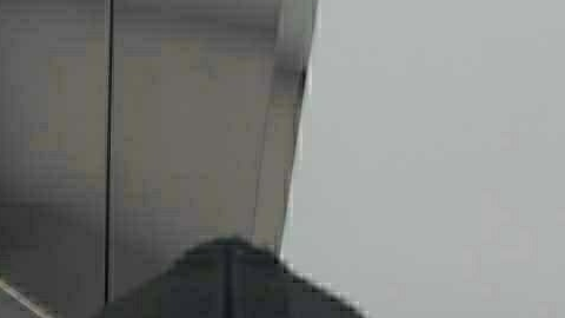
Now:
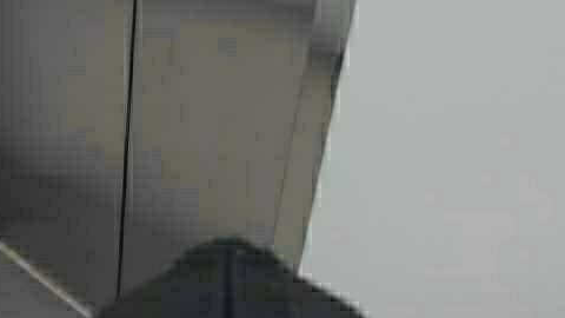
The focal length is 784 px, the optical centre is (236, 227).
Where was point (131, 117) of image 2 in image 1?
[110, 140]
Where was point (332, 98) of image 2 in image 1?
[296, 117]
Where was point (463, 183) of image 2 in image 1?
[427, 191]
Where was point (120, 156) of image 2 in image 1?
[102, 179]
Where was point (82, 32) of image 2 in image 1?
[60, 59]
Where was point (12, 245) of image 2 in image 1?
[0, 273]
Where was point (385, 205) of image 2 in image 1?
[355, 216]
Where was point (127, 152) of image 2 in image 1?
[109, 175]
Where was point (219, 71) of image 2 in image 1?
[194, 92]
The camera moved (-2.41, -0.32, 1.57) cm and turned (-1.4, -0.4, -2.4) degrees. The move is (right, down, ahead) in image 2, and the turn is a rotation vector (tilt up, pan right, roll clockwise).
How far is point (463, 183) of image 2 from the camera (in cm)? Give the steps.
In image 1: (427, 191)
Lens distortion: small
With the camera's turn undone = (427, 191) rotated by (1.4, 0.4, 2.4) degrees = (435, 180)
Shift in x = 435 - 463 = -28 px
Pixels from centre = 435 - 236 = 199 px
Depth = (focal length * move right - pixels from centre * move ahead) / shift = (784 * (-2.41) - 199 * 1.57) / (-28) = (-1889.44 - 312.43) / (-28) = -2201.87 / (-28) = 78.6 cm
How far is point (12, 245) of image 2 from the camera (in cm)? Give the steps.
In image 1: (0, 273)
Lens distortion: small
With the camera's turn undone = (0, 273) rotated by (1.4, 0.4, 2.4) degrees = (5, 244)
Shift in x = 5 - 12 = -7 px, too small to triangulate
Depth by eye ~ 197.9 cm
